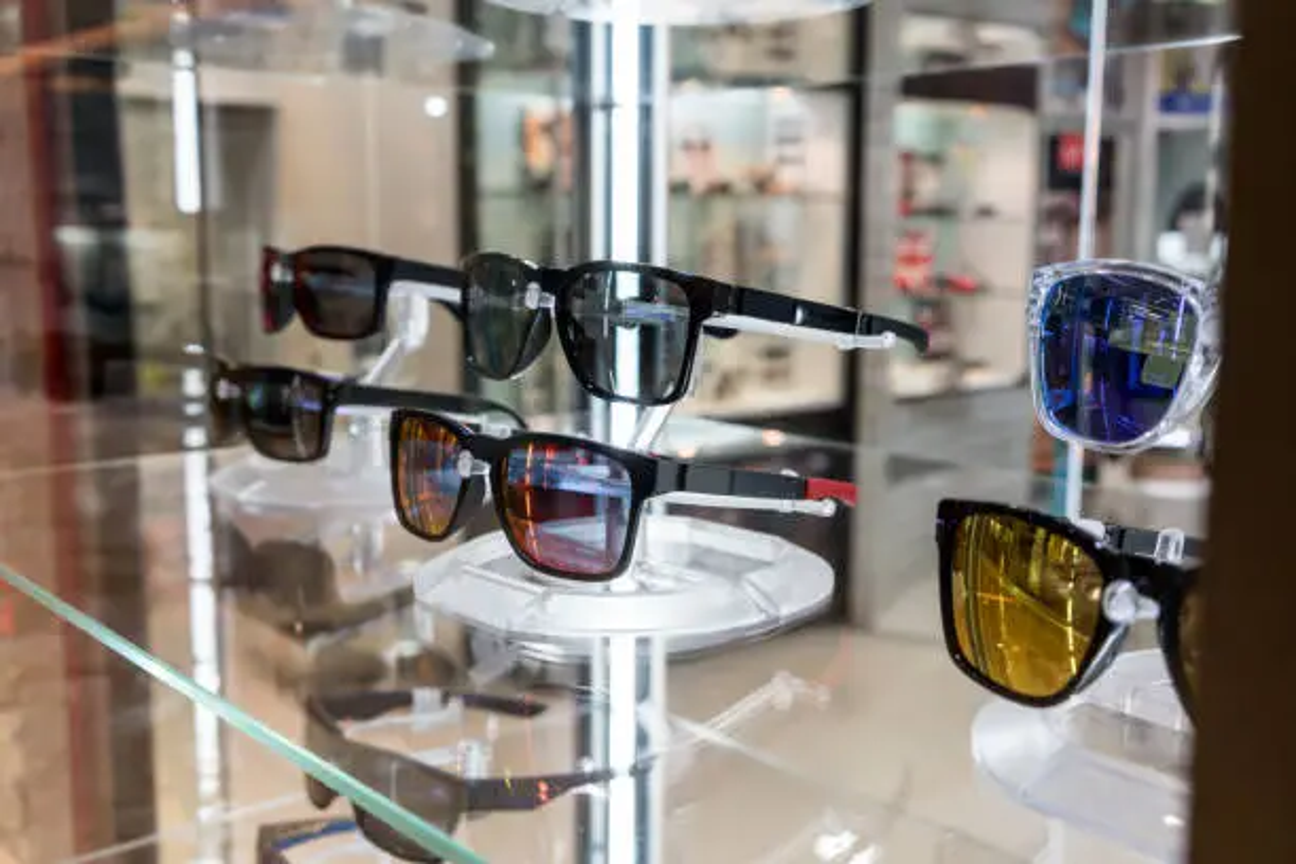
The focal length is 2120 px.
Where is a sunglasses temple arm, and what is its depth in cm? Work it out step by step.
Pixel: (816, 322)
Opposite edges: (710, 318), (926, 339)
Size in pixels = √((926 − 710)² + (339 − 318)²) = 217 px
Physical size ≈ 6.6 cm
Depth = focal length × physical size / size in pixels = 2120 × 6.6 / 217 = 64.5 cm
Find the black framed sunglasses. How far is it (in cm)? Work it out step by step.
Pixel: (568, 492)
Opposite edges: (394, 479), (852, 505)
Size in pixels = √((852 − 394)² + (505 − 479)²) = 459 px
Physical size ≈ 13.8 cm
Depth = focal length × physical size / size in pixels = 2120 × 13.8 / 459 = 63.7 cm
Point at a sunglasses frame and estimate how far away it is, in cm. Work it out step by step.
Pixel: (699, 316)
Opposite edges: (462, 308), (924, 333)
Size in pixels = √((924 − 462)² + (333 − 308)²) = 463 px
Physical size ≈ 14.0 cm
Depth = focal length × physical size / size in pixels = 2120 × 14.0 / 463 = 64.1 cm
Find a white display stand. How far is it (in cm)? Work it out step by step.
Pixel: (644, 600)
Opposite edges: (416, 596), (831, 583)
Size in pixels = √((831 − 416)² + (596 − 583)²) = 415 px
Physical size ≈ 12.6 cm
Depth = focal length × physical size / size in pixels = 2120 × 12.6 / 415 = 64.4 cm
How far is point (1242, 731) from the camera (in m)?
0.371
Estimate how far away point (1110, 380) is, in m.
0.581
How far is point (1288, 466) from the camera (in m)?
0.363
